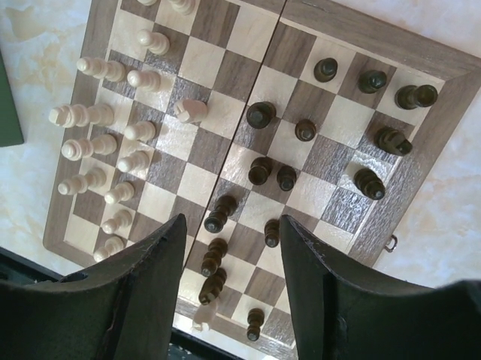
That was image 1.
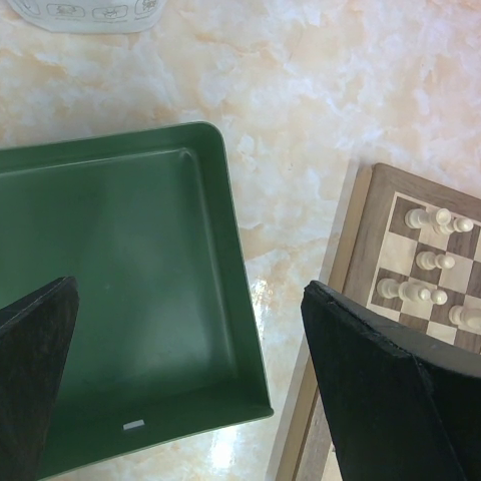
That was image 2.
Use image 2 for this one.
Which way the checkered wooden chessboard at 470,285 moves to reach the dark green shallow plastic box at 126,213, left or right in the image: left.
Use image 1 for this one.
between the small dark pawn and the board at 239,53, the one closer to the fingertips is the small dark pawn.
